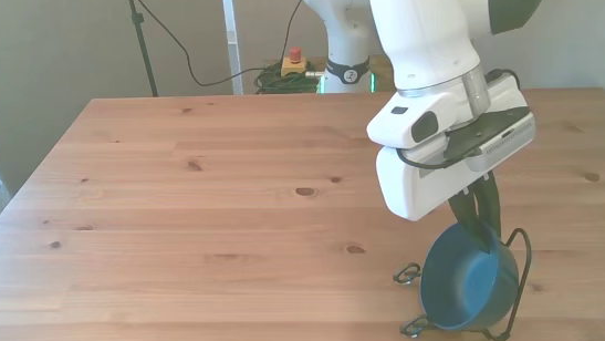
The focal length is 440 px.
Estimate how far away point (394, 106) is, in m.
0.461
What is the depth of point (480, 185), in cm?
48.7
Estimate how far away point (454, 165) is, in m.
0.459
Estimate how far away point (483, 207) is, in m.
0.499
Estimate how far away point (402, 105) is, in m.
0.451
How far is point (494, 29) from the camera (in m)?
0.482
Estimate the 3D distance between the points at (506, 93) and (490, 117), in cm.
3.2
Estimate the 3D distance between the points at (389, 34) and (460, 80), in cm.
8.1
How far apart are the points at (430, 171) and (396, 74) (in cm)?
10.6
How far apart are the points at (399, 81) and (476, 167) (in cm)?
12.9
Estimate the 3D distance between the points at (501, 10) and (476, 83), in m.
0.096
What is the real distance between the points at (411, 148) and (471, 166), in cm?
9.0
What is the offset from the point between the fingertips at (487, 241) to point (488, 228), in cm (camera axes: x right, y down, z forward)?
-0.1, -1.7, -0.5
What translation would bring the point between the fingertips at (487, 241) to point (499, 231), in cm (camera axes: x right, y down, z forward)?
1.0, -1.4, -0.9
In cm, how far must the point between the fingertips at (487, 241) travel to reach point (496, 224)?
2.7
